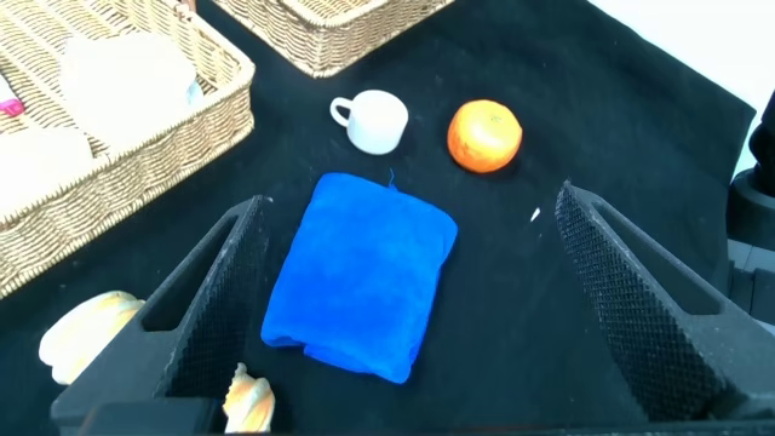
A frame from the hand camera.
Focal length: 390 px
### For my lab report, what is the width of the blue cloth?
about 4.5 inches

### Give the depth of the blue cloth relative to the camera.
about 10.7 inches

